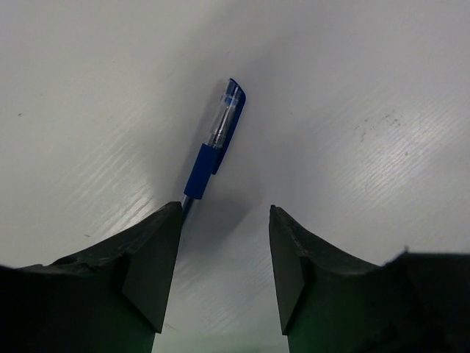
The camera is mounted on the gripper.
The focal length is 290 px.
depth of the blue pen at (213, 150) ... 15.4 cm
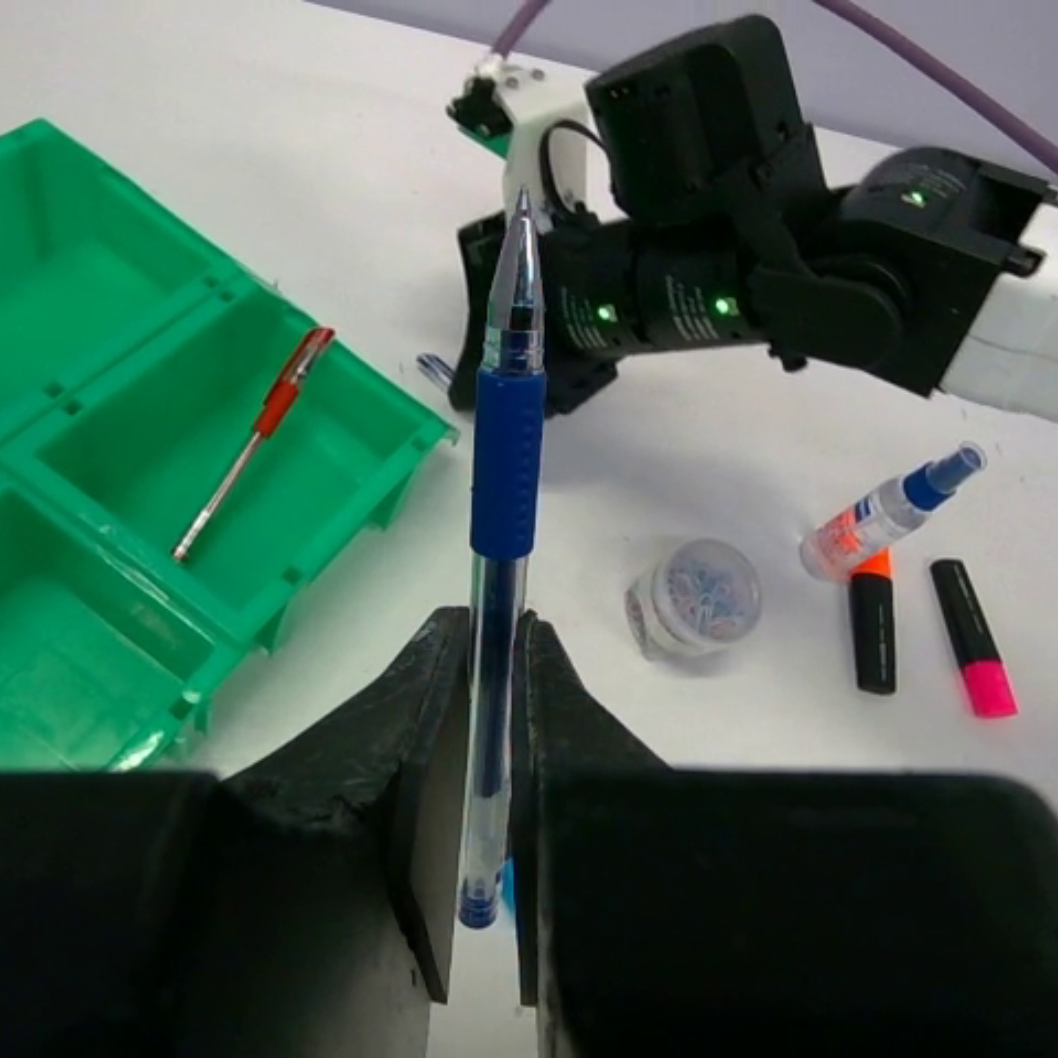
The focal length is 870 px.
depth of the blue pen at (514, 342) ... 12.2 cm
